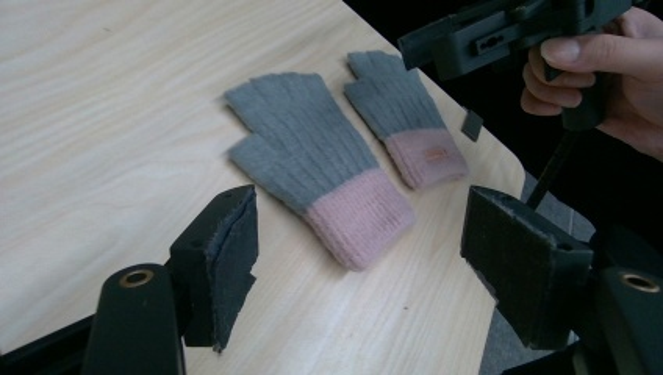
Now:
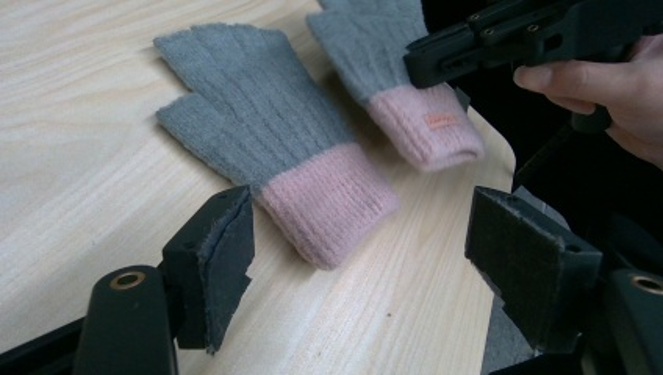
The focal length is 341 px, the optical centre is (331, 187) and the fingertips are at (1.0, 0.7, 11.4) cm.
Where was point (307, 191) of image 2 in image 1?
[342, 210]
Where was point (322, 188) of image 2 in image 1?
[353, 207]
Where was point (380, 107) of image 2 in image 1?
[391, 146]
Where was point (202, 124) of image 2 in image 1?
[261, 158]
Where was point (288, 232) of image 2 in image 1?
[328, 242]
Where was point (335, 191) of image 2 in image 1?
[363, 209]
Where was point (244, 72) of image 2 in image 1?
[291, 113]
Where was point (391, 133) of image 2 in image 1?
[399, 166]
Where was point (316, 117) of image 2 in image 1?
[348, 148]
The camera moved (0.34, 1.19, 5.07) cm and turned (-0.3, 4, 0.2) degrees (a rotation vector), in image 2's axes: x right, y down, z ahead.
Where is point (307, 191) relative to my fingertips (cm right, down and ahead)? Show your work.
Same point in image 1: (342, 210)
Lens distortion: small
Corrected for the turn = (342, 210) rotated by (0.3, -4, -0.2) degrees = (318, 208)
Parallax in y = 208 − 191 = 17 px
Pixels from centre = 208 − 187 = 21 px
Depth = (focal length × move down − pixels from centre × move ahead) ÷ parallax = (341 × 1.19 − 21 × 5.07) ÷ 17 = (405.79 − 106.47) ÷ 17 = 299.32 ÷ 17 = 17.6 cm
Right of the camera = (x − centre x) × depth ÷ focal length = (307 − 331) × 17.6 ÷ 341 = -1.2 cm
Down from the camera = (y − centre y) × depth ÷ focal length = (191 − 187) × 17.6 ÷ 341 = 0.2 cm
Offset = (right, down, depth) − fingertips = (-1.2, 0.2, 17.6) − (1.0, 0.7, 11.4) = (-2.2, -0.5, 6.2) cm
Between the fingers? no
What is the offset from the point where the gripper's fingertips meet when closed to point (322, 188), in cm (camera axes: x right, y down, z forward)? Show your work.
Same point in image 1: (353, 207)
Lens distortion: small
Corrected for the turn = (353, 207) rotated by (0.3, -4, -0.2) degrees = (329, 205)
Parallax in y = 205 − 188 = 17 px
Pixels from centre = 205 − 187 = 18 px
Depth = (focal length × move down − pixels from centre × move ahead) ÷ parallax = (341 × 1.19 − 18 × 5.07) ÷ 17 = (405.79 − 91.26) ÷ 17 = 314.53 ÷ 17 = 18.5 cm
Right of the camera = (x − centre x) × depth ÷ focal length = (322 − 331) × 18.5 ÷ 341 = -0.5 cm
Down from the camera = (y − centre y) × depth ÷ focal length = (188 − 187) × 18.5 ÷ 341 = 0.1 cm
Offset = (right, down, depth) − fingertips = (-0.5, 0.1, 18.5) − (1.0, 0.7, 11.4) = (-1.5, -0.6, 7.1) cm
Between the fingers? no
